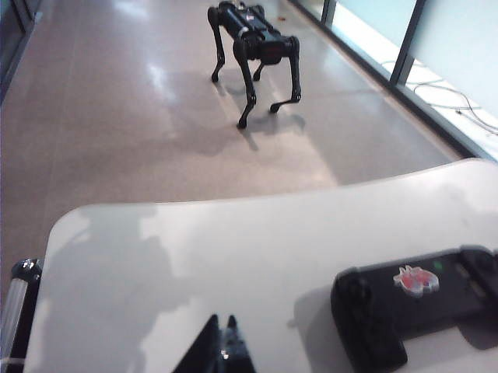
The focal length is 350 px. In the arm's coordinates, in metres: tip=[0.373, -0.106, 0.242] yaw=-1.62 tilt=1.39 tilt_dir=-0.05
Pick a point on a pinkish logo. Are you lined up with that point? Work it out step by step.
Pinkish logo: pixel (417, 281)
Where the gripper would land if lowered vertically: below the picture
Offset right in the picture ≈ 0.193 m
Offset up in the picture ≈ 0.199 m
Picture right, in the arm's axes = (cos(yaw), sin(yaw)) = (cos(-1.62), sin(-1.62)) = (-0.049, -0.999)
Picture up, in the arm's axes = (-sin(yaw), cos(yaw)) = (0.999, -0.049)
Move = offset right × picture right + offset up × picture up = 0.193 × (-0.049, -0.999) + 0.199 × (0.999, -0.049) = (0.189, -0.203) m
Goal = tip + move = (0.373, -0.106) + (0.189, -0.203) = (0.562, -0.309) m
Length of the move = √(0.189² + (-0.203)²) = 0.277 m
Lined up (within 0.02 m)? 0.277 ≥ 0.02, so no
